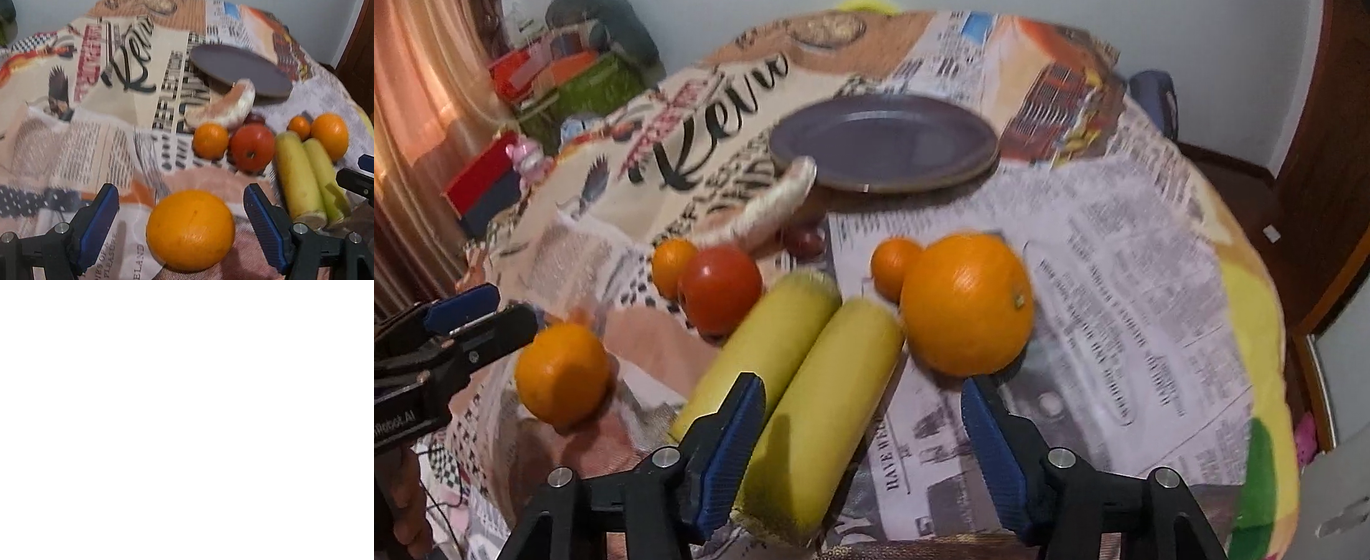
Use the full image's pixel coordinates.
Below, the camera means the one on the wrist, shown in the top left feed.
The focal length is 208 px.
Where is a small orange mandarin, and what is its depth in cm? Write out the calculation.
Location: (211, 140)
Edge pixels: (205, 159), (215, 123)
Apparent size = sqrt((215 - 205)^2 + (159 - 123)^2) = 37 px
Physical size: about 3.8 cm
Distance from the camera = focal length * physical size / apparent size = 208 * 3.8 / 37 = 21.4 cm
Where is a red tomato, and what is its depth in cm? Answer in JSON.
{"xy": [253, 147], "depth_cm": 19.2}
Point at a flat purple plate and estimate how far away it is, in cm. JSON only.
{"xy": [241, 71], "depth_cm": 35.5}
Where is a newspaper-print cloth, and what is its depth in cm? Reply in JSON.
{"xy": [100, 148], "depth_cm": 19.7}
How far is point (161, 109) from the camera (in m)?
0.27
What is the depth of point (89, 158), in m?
0.19
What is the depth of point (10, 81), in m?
0.23
